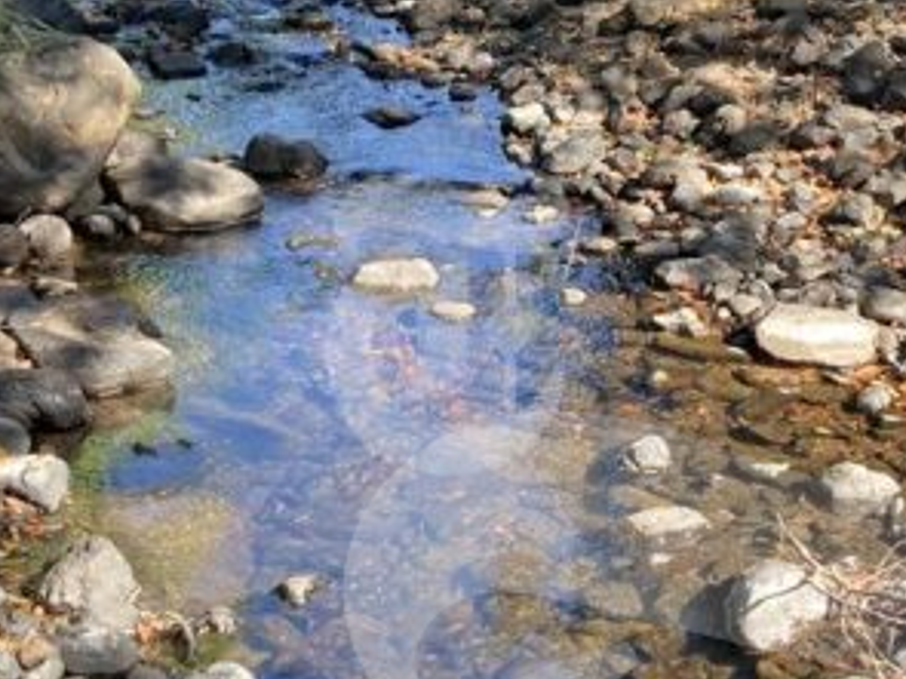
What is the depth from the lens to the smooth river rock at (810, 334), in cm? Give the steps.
Edges: (752, 330), (882, 344)
Physical size across the view ≈ 35.7 cm
Apparent size = √((882 − 752)² + (344 − 330)²) = 131 px
Focal length ≈ 1960 px
Depth = focal length × physical size ÷ apparent size = 1960 × 35.7 ÷ 131 = 534.1 cm
